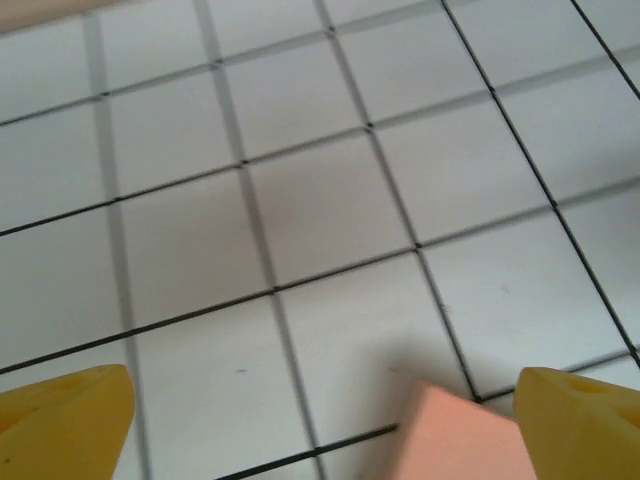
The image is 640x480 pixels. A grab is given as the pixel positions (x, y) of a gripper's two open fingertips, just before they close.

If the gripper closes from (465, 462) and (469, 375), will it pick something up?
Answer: Yes

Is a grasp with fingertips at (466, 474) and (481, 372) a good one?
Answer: Yes

